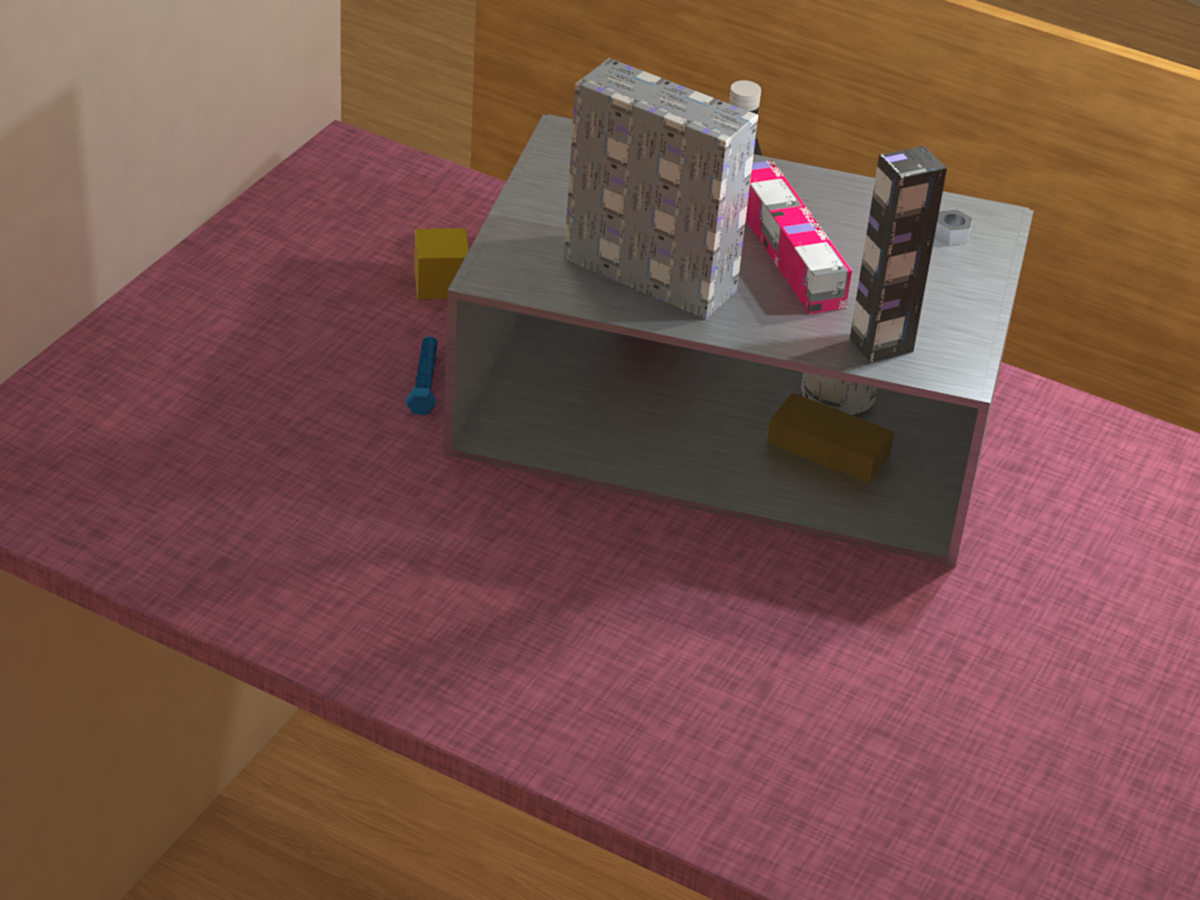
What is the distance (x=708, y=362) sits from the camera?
2421 millimetres

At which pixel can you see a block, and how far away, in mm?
(830, 437), 2295 mm

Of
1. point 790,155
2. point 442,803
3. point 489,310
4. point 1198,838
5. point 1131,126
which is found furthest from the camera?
point 442,803

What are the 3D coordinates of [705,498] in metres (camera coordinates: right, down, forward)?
(0.098, 0.045, 2.261)

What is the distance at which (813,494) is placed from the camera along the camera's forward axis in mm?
2275

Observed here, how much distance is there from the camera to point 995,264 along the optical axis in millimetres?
2262

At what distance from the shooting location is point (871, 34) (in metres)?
2.74

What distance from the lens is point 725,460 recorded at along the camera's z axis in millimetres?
2305

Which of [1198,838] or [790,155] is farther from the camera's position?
[790,155]

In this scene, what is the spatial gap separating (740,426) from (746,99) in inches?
12.86

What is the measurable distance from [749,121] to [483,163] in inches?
43.18

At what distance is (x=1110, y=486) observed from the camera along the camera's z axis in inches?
91.54

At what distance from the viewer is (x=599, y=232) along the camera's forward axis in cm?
218.2

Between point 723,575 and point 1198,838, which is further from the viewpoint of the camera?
point 723,575

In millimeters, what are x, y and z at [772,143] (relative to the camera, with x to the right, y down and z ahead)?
(205, -365, 2889)

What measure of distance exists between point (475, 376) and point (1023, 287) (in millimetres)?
800

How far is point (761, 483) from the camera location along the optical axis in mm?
2282

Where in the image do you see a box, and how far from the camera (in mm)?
[897, 252], 2062 mm

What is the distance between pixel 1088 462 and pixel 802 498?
297 millimetres
